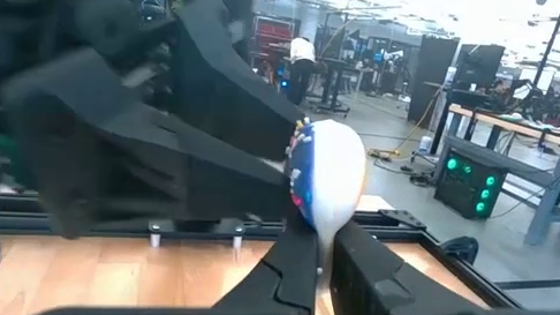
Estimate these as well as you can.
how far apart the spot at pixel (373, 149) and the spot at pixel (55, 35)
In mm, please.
4135 millimeters

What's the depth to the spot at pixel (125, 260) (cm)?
42.8 centimeters

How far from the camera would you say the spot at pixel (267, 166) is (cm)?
11.3 centimeters

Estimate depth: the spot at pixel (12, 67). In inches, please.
4.5 inches

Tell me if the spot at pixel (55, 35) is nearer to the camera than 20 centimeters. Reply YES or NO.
YES

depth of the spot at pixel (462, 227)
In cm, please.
282.2 centimeters

